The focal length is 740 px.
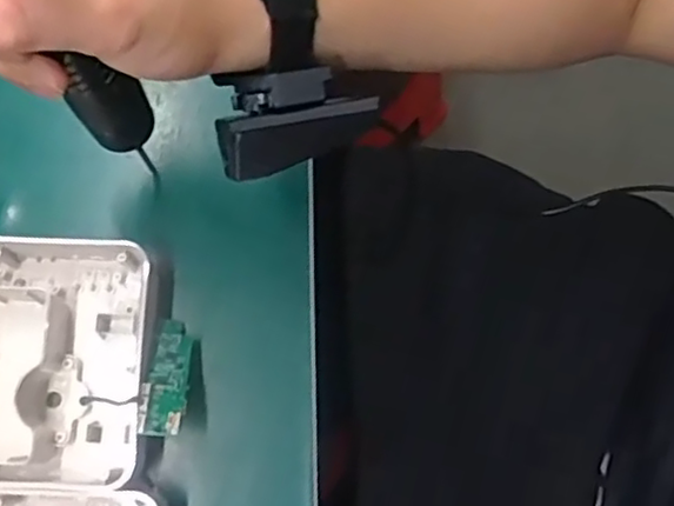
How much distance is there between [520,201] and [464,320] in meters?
0.102

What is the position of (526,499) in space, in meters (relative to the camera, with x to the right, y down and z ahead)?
(0.126, 0.164, 0.500)

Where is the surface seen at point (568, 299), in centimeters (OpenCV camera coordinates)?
(15.5, 3.1, 50.4)

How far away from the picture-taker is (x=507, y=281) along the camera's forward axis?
1.683 ft

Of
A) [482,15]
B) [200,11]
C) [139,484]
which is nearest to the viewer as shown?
[200,11]

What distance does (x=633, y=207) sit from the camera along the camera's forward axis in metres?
0.518

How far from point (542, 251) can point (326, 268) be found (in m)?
0.149

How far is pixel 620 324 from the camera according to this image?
49.3 centimetres

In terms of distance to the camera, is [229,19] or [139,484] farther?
[139,484]

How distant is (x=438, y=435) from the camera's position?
1.691 feet

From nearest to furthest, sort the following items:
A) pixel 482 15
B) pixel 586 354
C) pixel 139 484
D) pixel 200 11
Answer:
1. pixel 200 11
2. pixel 482 15
3. pixel 139 484
4. pixel 586 354

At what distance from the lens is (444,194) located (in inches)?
21.32

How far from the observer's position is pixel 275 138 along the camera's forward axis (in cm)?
32.0

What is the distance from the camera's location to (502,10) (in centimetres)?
35.3

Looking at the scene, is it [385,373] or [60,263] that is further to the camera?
[385,373]

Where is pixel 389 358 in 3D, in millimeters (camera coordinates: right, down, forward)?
(37, 74, 521)

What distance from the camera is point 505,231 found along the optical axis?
528 mm

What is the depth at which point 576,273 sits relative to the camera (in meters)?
0.508

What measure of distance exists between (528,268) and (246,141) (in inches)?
10.55

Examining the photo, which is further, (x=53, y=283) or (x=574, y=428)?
(x=574, y=428)

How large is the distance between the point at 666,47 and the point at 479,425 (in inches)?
10.51

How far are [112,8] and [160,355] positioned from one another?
20.3cm

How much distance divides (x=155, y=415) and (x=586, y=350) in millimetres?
286
